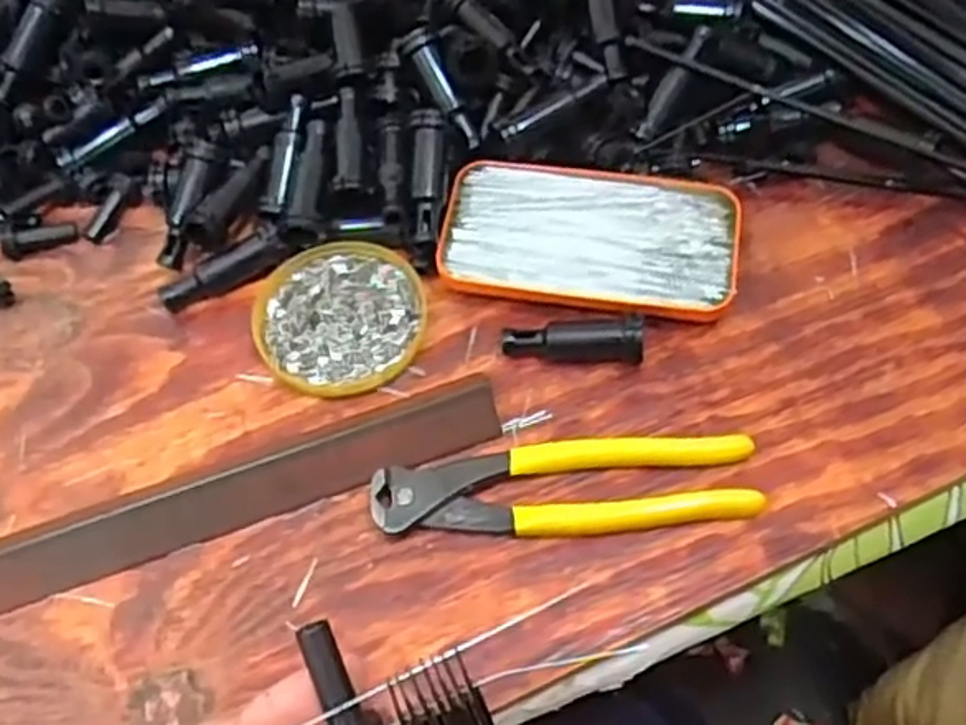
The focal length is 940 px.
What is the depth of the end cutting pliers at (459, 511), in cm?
40.9
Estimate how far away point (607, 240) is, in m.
0.463
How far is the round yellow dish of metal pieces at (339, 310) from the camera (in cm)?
46.5
